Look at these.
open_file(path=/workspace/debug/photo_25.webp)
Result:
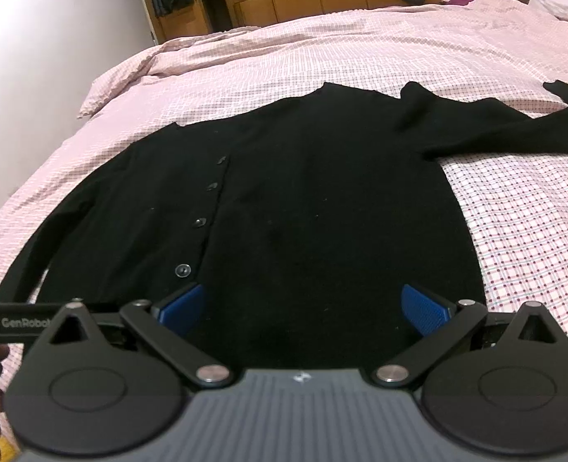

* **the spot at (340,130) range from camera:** 0.30 m
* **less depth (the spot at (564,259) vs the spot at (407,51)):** the spot at (564,259)
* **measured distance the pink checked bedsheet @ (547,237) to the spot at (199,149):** 0.37 m
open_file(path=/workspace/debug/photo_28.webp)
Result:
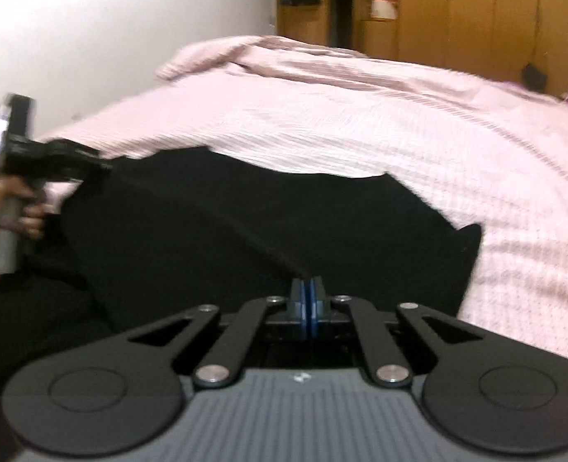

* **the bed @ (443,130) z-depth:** 0.50 m
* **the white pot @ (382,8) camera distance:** 2.20 m
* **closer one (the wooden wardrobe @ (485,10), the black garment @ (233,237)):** the black garment
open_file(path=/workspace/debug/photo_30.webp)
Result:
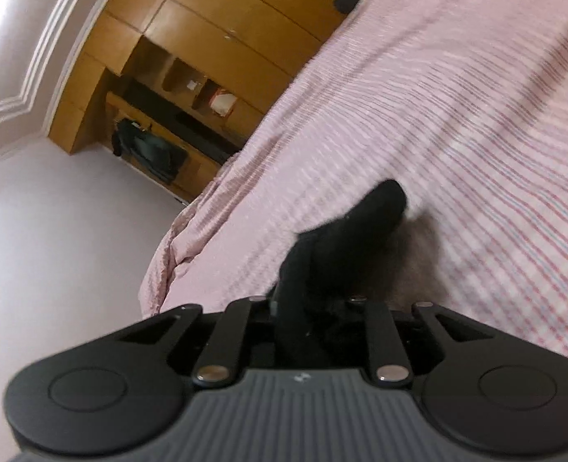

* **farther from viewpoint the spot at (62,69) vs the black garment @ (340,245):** the spot at (62,69)
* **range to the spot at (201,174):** 3.28 m
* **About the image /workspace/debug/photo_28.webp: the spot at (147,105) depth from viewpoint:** 0.72 m
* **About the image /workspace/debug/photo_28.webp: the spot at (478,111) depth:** 0.61 m
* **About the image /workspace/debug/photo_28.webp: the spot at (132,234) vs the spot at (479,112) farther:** the spot at (479,112)
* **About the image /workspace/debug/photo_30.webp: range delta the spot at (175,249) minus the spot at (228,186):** 0.19 m
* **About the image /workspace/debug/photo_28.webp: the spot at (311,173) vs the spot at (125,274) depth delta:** 0.13 m
